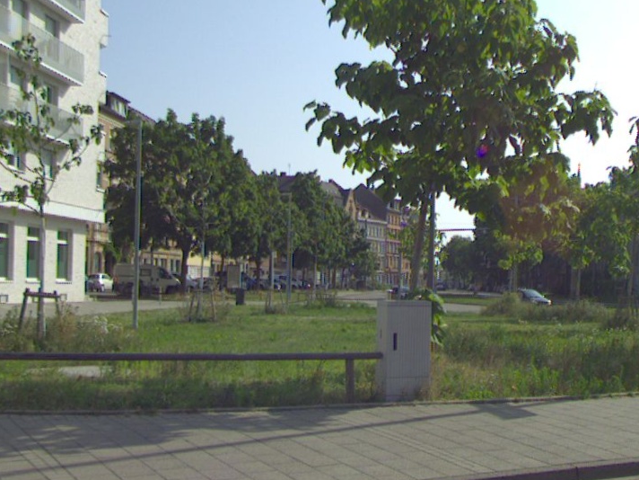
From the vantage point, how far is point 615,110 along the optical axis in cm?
1224

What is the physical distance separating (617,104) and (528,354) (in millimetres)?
4077

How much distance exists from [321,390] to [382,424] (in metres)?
1.85

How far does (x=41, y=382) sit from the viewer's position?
1042cm

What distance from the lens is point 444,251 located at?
5206 cm

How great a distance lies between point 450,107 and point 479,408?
362cm

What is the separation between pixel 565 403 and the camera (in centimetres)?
1037

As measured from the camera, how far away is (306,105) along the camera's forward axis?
44.9 ft

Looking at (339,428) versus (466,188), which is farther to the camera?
(466,188)

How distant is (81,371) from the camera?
449 inches

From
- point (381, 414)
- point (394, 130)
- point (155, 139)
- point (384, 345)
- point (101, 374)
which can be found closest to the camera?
point (381, 414)

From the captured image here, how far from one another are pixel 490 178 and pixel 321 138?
8.48 feet

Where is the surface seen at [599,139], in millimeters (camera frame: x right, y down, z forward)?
(3793, -1302, 12190)

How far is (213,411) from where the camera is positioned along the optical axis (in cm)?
895

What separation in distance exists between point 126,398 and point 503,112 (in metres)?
6.00

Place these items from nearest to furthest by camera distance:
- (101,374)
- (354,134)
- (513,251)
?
(101,374) → (354,134) → (513,251)

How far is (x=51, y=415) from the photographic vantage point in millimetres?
8419

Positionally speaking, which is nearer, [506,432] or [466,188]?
[506,432]

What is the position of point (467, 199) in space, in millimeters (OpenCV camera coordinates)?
(2074, -540, 12547)

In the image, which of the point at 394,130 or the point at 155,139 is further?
the point at 155,139

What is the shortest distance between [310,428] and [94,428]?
6.41ft

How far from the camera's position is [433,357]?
12525 mm

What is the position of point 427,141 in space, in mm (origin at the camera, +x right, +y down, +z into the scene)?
(1474, -1279, 12187)
